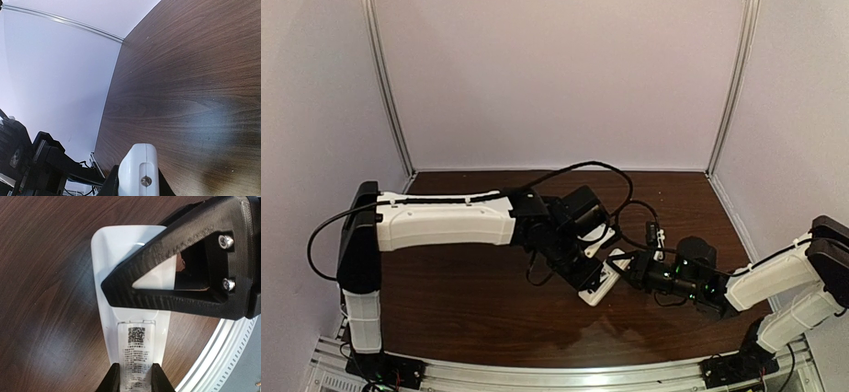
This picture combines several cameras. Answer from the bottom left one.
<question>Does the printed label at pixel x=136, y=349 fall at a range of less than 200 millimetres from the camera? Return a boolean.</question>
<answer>True</answer>
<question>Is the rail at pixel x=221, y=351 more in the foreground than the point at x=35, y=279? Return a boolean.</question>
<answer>False</answer>
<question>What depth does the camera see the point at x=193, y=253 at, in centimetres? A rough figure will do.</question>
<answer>8 centimetres</answer>
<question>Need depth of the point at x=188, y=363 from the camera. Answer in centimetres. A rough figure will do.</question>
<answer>22 centimetres</answer>
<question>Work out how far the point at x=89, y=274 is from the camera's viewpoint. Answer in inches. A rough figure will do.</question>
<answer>8 inches</answer>
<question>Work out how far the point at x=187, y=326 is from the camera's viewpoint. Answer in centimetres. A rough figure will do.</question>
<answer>22 centimetres</answer>
